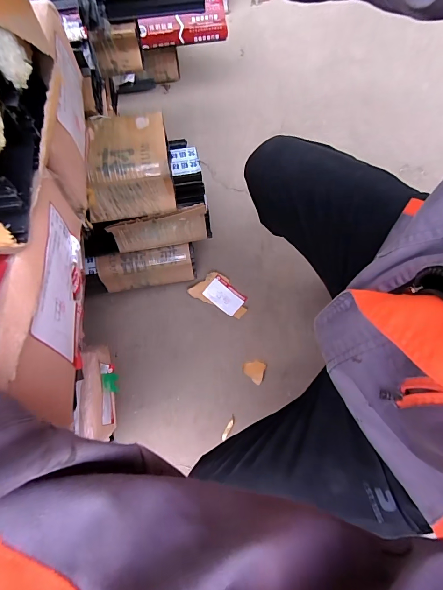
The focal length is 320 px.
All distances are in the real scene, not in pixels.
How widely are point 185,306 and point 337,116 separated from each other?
0.74 metres

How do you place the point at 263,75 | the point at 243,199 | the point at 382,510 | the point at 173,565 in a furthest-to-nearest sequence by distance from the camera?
the point at 263,75 → the point at 243,199 → the point at 382,510 → the point at 173,565

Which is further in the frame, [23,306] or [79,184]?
[79,184]

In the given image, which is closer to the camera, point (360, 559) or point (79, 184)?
point (360, 559)

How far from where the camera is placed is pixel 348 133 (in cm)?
95.5

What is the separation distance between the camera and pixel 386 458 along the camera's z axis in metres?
0.35

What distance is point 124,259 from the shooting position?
693 mm

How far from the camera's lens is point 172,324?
77.1 cm

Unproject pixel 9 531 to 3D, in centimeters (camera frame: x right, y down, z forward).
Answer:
(-6.1, 6.8, 9.3)

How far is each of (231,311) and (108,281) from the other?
289mm

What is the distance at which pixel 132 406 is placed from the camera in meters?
0.70

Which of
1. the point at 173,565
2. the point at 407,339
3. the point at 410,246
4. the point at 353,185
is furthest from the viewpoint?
the point at 353,185

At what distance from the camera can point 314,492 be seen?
370mm

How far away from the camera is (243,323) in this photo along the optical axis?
0.77 m

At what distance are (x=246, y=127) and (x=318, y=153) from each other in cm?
52.3

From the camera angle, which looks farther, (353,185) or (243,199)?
(243,199)

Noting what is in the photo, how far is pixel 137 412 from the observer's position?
699mm

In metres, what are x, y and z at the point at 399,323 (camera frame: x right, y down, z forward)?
(0.116, 0.019, 0.211)

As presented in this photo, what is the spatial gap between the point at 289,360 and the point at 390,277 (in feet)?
1.64

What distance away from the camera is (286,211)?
0.58 meters

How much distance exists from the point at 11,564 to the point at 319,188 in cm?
56.0

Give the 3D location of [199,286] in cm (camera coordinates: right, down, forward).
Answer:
(-5.4, -2.1, 78.9)

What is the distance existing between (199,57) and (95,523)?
3.800ft
